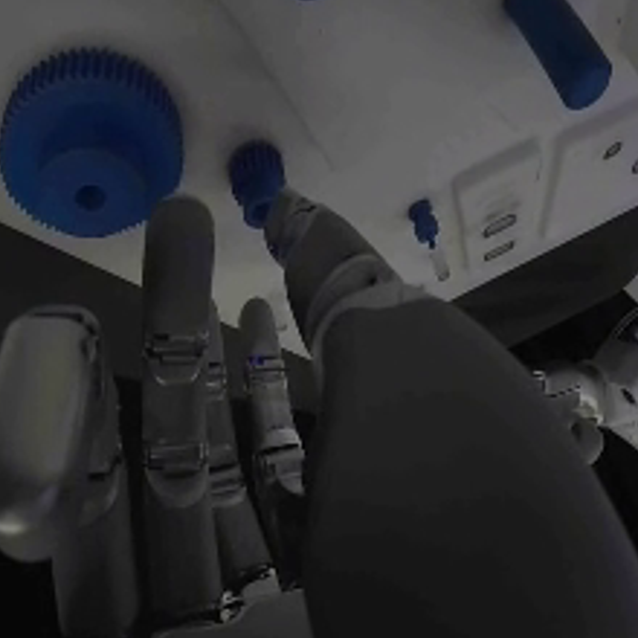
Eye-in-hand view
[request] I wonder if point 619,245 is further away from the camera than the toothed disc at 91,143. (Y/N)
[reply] Y
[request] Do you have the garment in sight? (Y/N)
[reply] N
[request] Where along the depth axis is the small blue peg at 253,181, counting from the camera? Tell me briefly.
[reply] 5.8 inches or so.
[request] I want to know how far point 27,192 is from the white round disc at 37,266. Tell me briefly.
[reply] I don't see a white round disc.
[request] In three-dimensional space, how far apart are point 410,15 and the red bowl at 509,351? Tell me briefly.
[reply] No red bowl in view, so I can't say.
